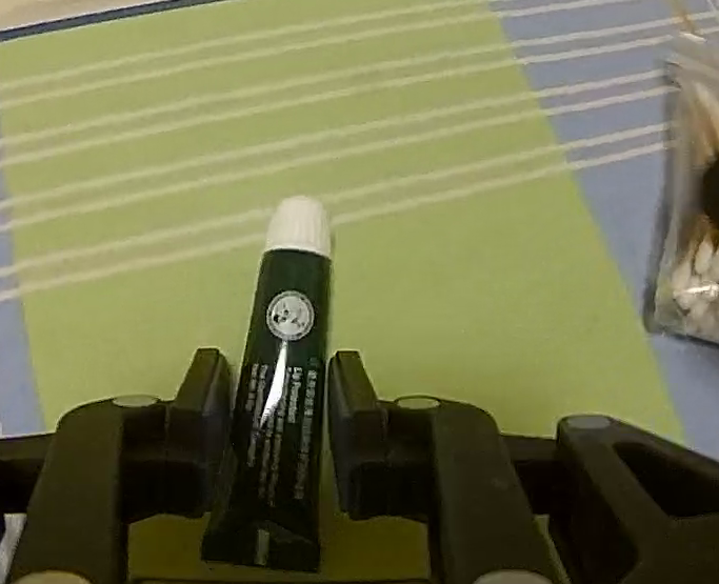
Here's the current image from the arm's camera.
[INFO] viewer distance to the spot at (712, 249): 18.7 centimeters.
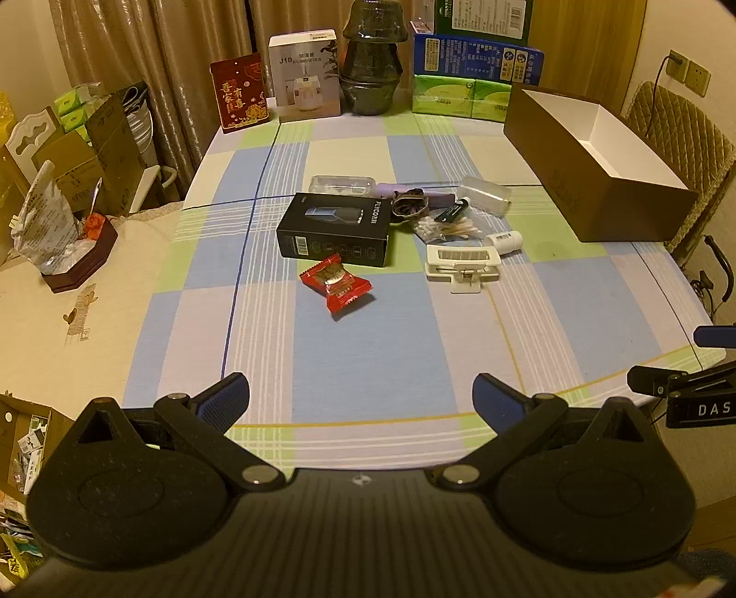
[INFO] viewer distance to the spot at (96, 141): 81.0 centimeters.
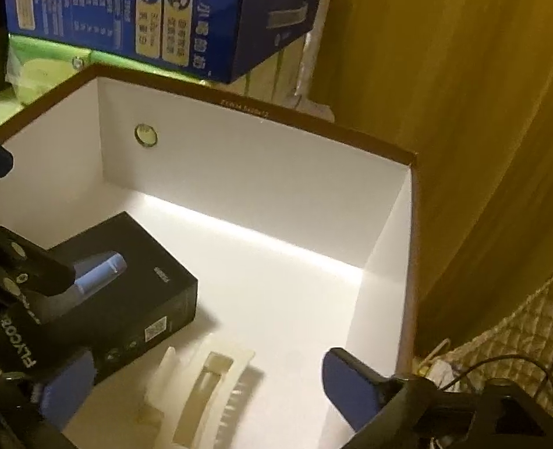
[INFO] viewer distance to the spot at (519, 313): 60.0 centimeters.
